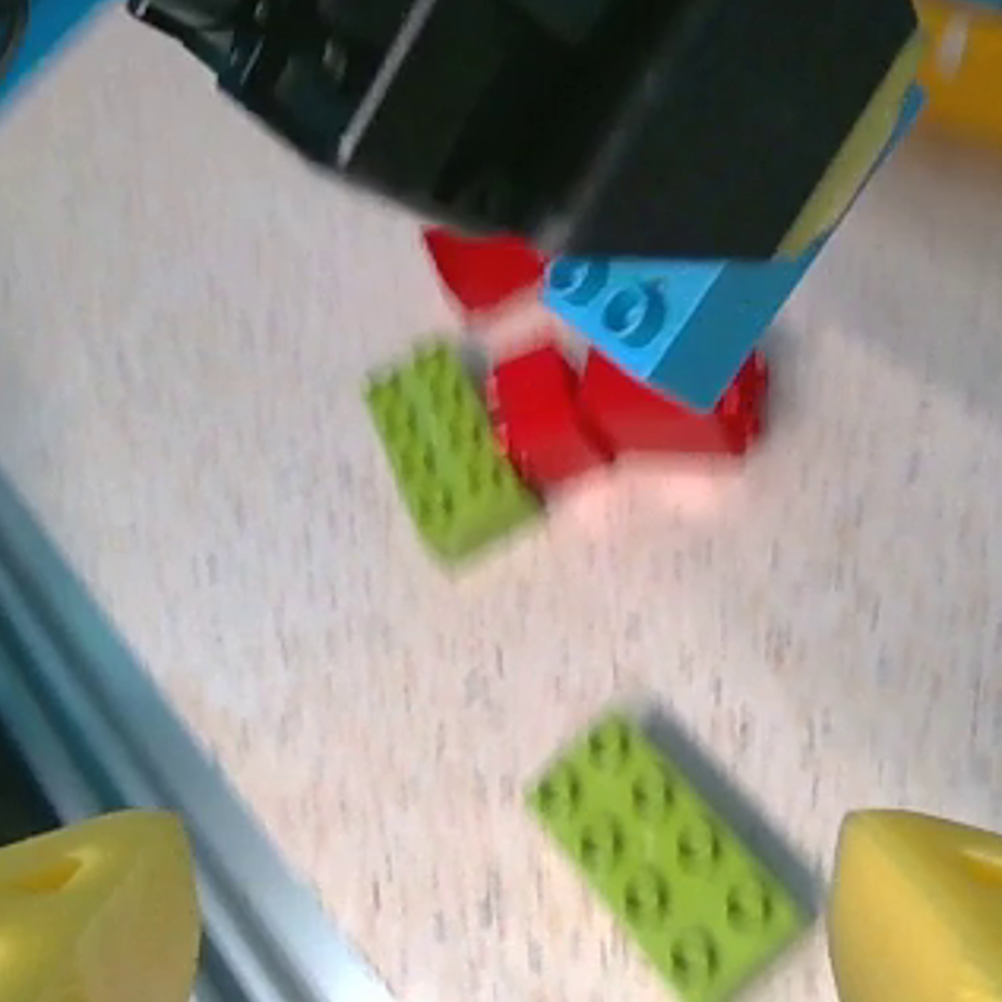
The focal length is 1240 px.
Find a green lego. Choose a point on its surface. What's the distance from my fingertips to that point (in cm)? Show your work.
Where the fingertips would meet: pixel (509, 873), depth ≈ 9.3 cm
Green lego: pixel (668, 858), depth ≈ 27.3 cm
Forward = object depth − fingertip depth = 27.3 − 9.3 = 18.0 cm
Right of the fingertips ≈ 3.8 cm
Down from the fingertips ≈ 6.4 cm
Straight-line distance = √(forward² + right² + down²) = √(18.0² + 3.8² + 6.4²) = 19.5 cm
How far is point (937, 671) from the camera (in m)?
0.287
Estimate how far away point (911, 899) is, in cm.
7.7
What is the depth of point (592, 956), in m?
0.289
